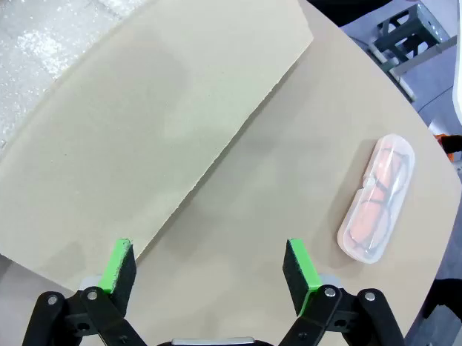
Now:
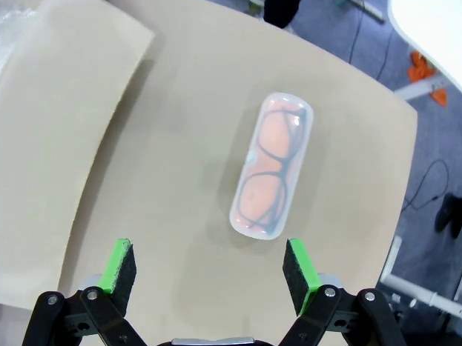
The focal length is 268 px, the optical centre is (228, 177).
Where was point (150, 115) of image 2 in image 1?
[293, 111]
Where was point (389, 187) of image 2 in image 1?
[444, 240]
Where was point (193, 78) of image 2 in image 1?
[334, 93]
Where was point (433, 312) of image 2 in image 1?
out of view
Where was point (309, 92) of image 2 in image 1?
[410, 141]
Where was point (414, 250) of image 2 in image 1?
hidden
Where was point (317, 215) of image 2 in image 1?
[399, 251]
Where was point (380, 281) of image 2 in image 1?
hidden
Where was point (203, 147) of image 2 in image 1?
[334, 160]
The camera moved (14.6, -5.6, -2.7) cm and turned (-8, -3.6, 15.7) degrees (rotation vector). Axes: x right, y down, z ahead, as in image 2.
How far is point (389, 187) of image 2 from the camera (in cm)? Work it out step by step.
Match in image 1: (444, 240)
Lens distortion: too large to triangulate
Depth ≈ 32.4 cm
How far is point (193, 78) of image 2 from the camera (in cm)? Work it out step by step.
Match in image 1: (334, 93)
Lens distortion: too large to triangulate
Depth ≈ 29.2 cm
